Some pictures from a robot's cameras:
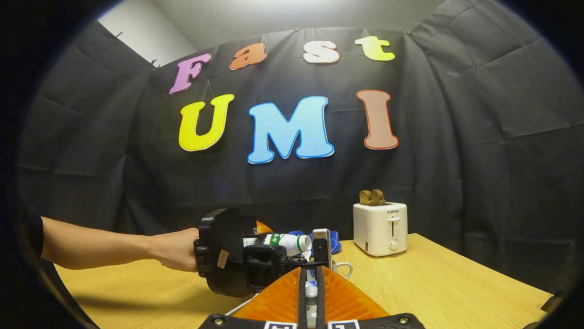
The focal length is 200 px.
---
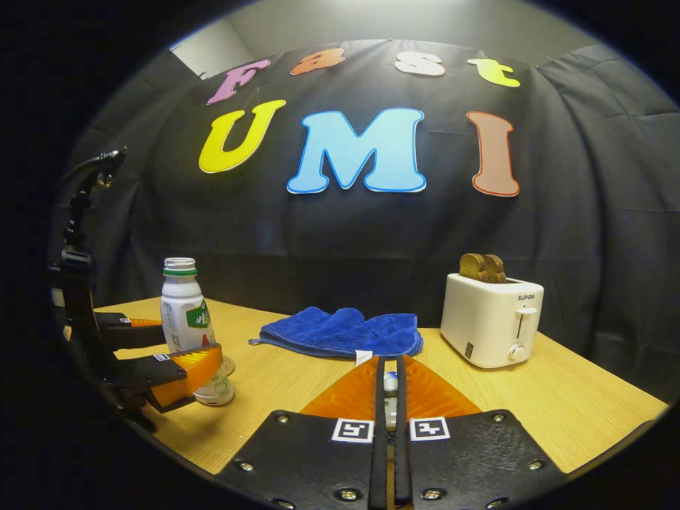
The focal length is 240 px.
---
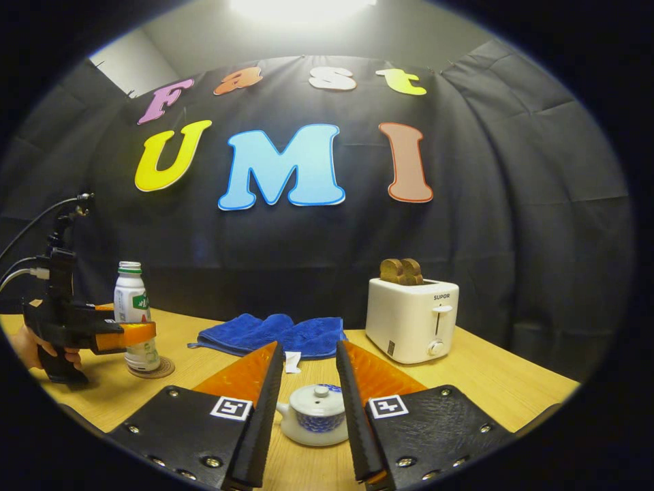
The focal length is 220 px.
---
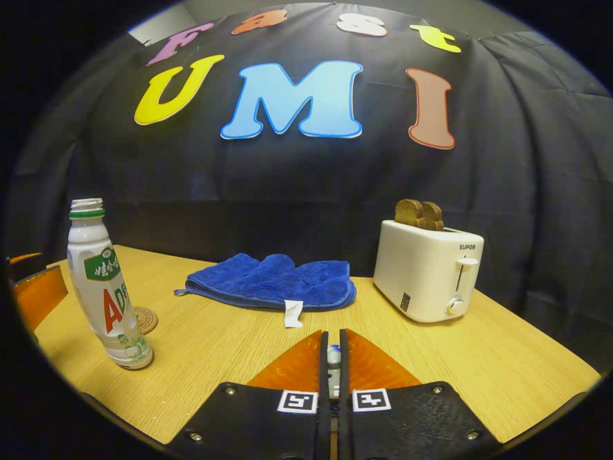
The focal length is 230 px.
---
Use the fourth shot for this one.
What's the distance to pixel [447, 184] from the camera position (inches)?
19.0

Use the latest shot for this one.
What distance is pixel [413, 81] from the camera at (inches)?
17.6

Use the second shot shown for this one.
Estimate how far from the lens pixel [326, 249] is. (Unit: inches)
22.4

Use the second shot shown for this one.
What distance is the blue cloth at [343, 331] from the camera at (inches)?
16.1

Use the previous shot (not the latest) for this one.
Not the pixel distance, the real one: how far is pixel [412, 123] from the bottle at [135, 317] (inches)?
37.8

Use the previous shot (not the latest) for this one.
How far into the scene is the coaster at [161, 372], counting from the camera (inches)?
8.4

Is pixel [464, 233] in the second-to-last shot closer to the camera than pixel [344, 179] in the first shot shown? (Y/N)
Y

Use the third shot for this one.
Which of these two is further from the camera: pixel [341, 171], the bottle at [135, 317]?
pixel [341, 171]

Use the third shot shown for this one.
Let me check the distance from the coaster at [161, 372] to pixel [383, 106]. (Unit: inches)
41.7

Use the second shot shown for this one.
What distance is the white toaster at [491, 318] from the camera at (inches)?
10.7

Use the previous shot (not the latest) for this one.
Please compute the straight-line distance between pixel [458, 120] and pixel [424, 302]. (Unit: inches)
32.6

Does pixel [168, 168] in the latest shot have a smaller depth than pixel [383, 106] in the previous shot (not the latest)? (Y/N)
Y

